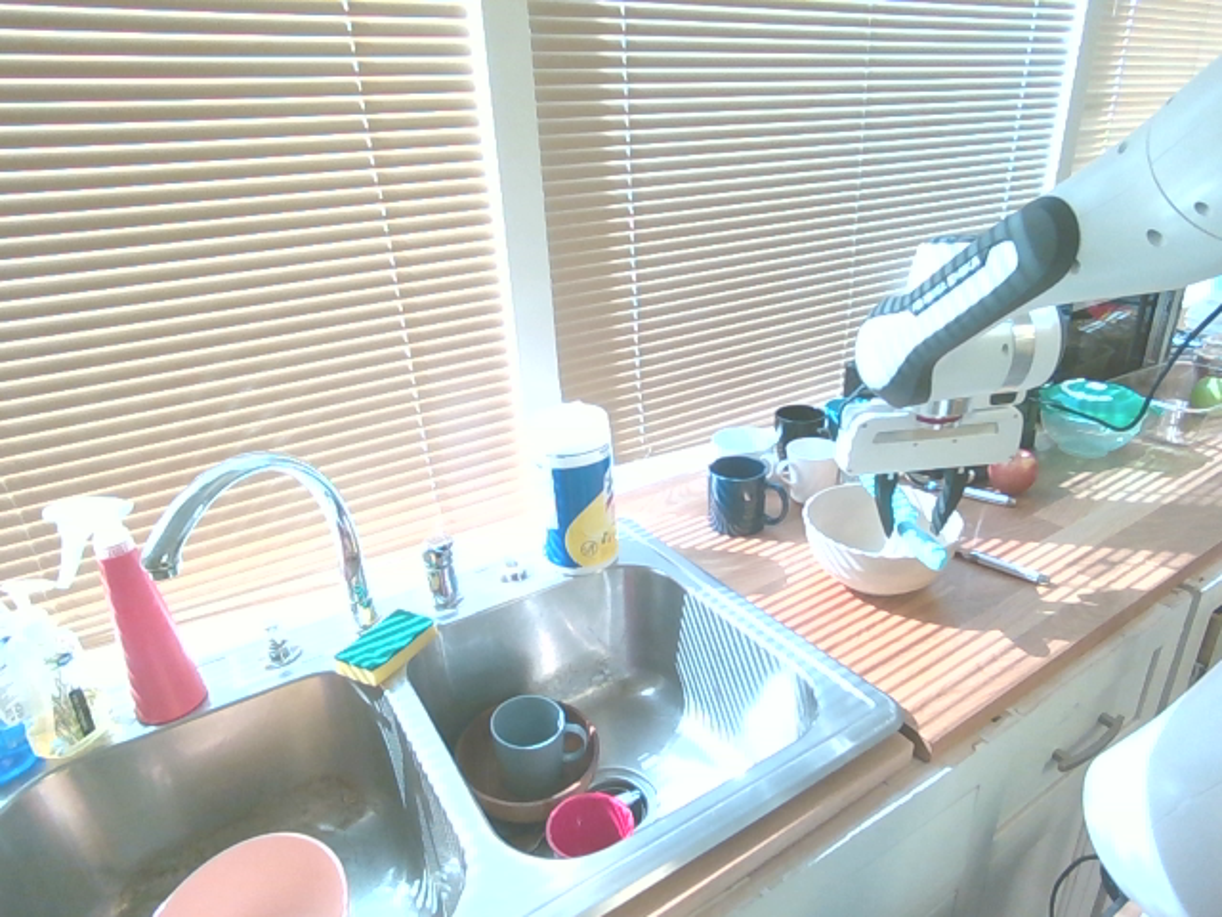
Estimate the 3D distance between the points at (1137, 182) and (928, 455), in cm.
41.5
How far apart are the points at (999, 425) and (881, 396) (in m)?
0.23
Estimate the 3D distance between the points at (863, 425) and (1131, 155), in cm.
38.3
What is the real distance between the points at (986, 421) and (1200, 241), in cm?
39.4
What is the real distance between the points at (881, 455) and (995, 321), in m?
0.29
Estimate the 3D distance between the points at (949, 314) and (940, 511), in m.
0.38
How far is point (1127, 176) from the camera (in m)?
0.45
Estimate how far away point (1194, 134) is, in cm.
41.0
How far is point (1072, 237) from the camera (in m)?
0.48
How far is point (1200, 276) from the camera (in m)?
0.46
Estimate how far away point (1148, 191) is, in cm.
44.2
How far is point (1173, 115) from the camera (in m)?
0.43
